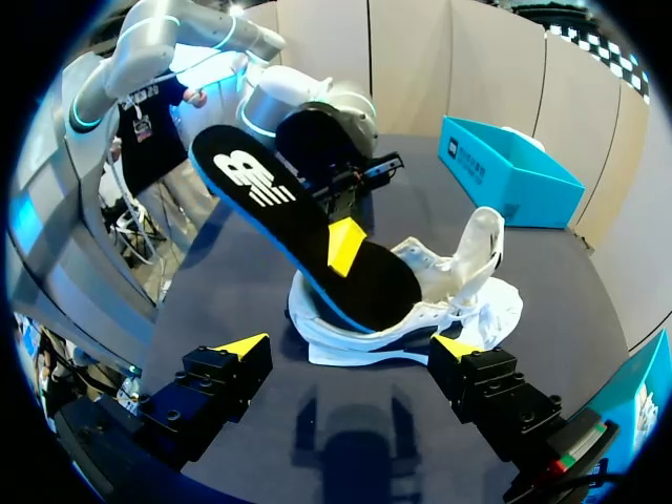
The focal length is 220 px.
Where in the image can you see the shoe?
(463, 284)

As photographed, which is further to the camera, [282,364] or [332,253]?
[282,364]

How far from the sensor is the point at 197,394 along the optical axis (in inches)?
1.87

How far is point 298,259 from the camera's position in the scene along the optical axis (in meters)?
0.130

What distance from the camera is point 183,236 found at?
0.990 m

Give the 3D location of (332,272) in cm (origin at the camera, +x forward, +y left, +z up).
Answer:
(15.7, 1.3, -1.0)

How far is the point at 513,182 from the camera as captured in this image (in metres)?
0.312

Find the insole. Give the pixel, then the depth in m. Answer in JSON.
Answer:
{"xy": [284, 211], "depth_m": 0.133}

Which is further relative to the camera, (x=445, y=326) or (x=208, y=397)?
(x=445, y=326)

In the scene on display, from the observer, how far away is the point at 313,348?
0.791 ft

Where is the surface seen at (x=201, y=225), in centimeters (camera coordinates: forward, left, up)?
(107.7, 88.3, 19.6)

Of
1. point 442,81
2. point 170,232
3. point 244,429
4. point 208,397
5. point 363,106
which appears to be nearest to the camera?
point 208,397

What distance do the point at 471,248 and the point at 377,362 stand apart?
166 millimetres

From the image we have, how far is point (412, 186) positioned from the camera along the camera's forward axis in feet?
1.627

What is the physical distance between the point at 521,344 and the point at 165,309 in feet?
1.916

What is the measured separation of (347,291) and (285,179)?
9.4 centimetres

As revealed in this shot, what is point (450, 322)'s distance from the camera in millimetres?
195

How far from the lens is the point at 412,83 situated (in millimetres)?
1203

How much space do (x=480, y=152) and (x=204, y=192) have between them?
1290 mm
